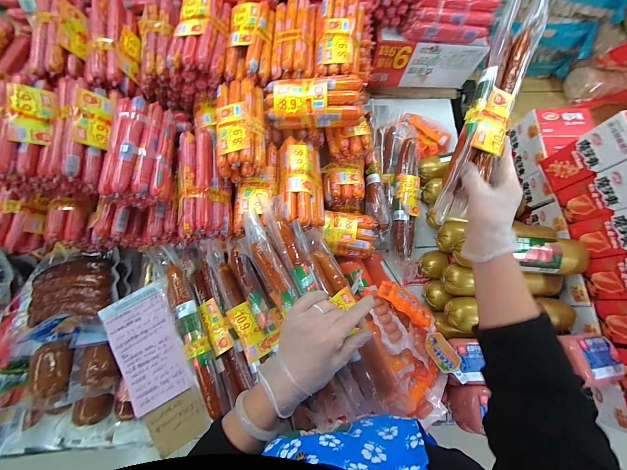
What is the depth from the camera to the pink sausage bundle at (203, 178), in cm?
42.3
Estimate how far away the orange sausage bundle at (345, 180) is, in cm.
51.0
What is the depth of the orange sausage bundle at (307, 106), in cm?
44.0
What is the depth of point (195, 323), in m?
0.411
